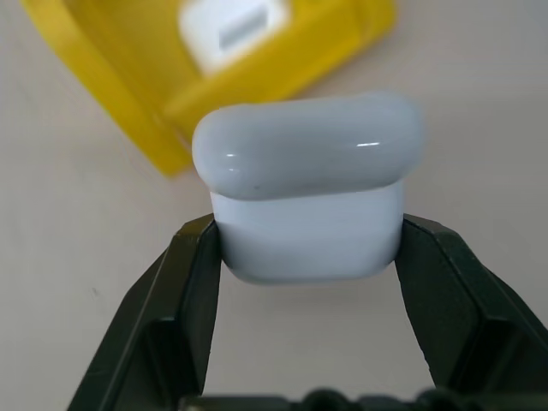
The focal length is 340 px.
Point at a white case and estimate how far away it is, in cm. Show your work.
Pixel: (309, 188)
Endpoints: (210, 199), (401, 182)
Size in the image = sqrt((401 - 210)^2 + (199 - 182)^2) = 192 px
Physical size ≈ 4.7 cm
Depth = focal length * physical size / size in the image = 340 * 4.7 / 192 = 8.3 cm
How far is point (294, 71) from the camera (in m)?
0.127
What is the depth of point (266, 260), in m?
0.087
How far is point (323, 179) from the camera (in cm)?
7.5
